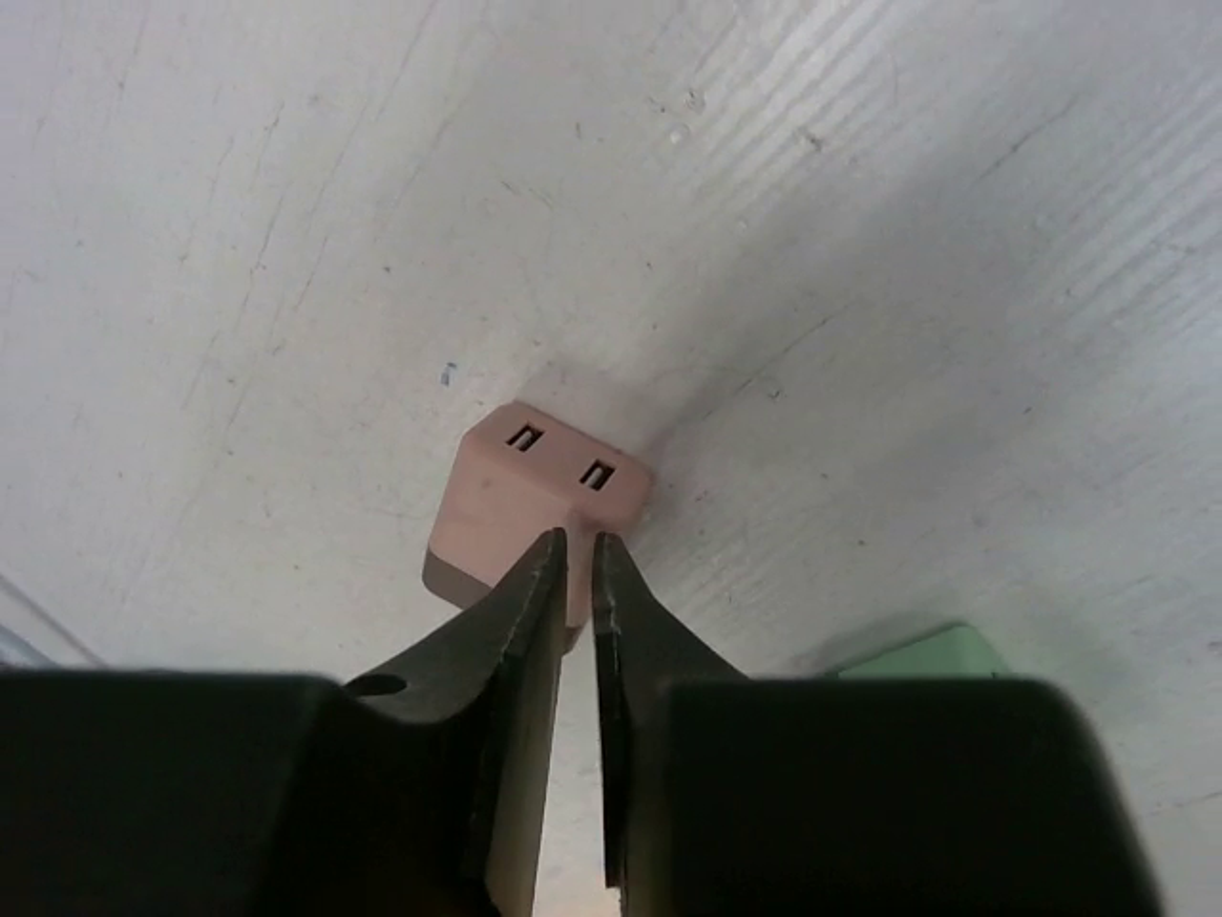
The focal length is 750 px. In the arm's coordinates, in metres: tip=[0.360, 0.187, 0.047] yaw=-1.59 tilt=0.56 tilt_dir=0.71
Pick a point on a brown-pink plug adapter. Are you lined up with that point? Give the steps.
Brown-pink plug adapter: at (527, 476)
Spot straight below the gripper: (591, 538)
Error right in the picture ~ -0.015 m
Error up in the picture ~ 0.010 m
Picture right, in the arm's axes = (cos(yaw), sin(yaw)) = (cos(-1.59), sin(-1.59)) = (-0.019, -1.000)
Picture up, in the arm's axes = (-sin(yaw), cos(yaw)) = (1.000, -0.019)
Move = error right * picture right + error up * picture up = -0.015 * (-0.019, -1.000) + 0.010 * (1.000, -0.019) = (0.010, 0.015) m
New position = tip + move = (0.360, 0.187) + (0.010, 0.015) = (0.370, 0.202) m
Length of the move = sqrt(0.010**2 + 0.015**2) = 0.018 m
Lined up (within 0.02 m)? 0.018 < 0.02, so yes
